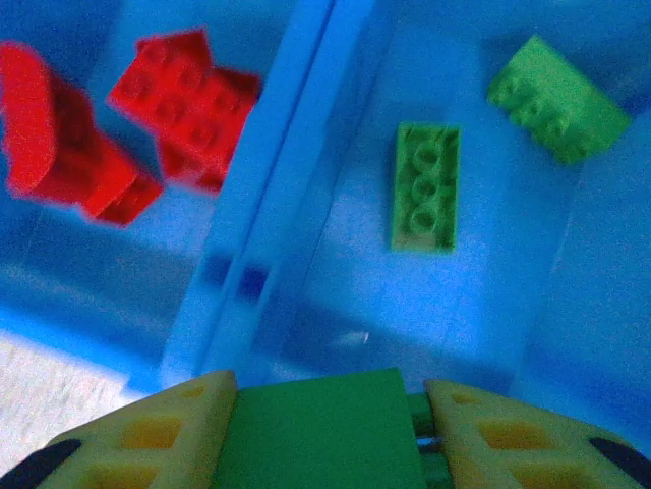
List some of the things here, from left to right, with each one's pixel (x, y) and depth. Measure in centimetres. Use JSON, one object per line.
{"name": "red toy brick", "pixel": [55, 150], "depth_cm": 16.0}
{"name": "blue plastic bin", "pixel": [139, 301], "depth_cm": 21.9}
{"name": "red toy brick", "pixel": [196, 112], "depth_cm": 15.6}
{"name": "blue plastic bin", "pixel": [543, 299], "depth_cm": 21.6}

